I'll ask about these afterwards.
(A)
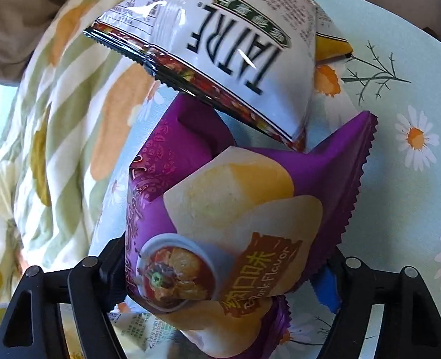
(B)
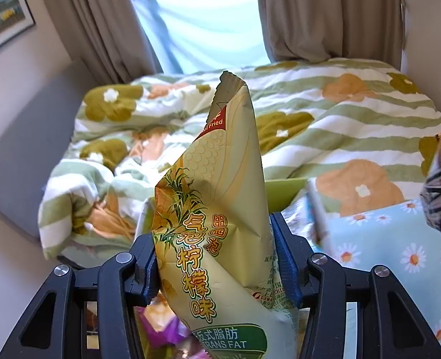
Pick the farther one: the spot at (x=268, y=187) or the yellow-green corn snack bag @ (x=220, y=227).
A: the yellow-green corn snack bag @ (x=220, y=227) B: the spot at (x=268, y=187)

B: the spot at (x=268, y=187)

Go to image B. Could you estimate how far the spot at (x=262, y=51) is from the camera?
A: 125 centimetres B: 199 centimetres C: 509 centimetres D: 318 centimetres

A: 125 centimetres

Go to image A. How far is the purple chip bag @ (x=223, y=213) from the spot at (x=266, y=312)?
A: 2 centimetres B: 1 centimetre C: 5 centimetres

C: 5 centimetres

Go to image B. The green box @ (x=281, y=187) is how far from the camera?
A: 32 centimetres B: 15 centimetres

A: 32 centimetres

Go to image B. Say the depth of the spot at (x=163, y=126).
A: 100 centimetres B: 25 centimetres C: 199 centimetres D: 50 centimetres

A: 100 centimetres

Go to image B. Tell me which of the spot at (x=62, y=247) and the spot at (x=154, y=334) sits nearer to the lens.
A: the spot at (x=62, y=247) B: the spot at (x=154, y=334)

B: the spot at (x=154, y=334)

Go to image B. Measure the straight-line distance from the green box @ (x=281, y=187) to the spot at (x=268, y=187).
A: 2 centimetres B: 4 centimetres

A: 2 centimetres

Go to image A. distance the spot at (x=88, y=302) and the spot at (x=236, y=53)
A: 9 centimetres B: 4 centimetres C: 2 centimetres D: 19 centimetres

A: 9 centimetres

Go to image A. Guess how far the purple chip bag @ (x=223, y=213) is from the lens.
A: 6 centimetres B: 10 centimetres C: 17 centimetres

A: 6 centimetres

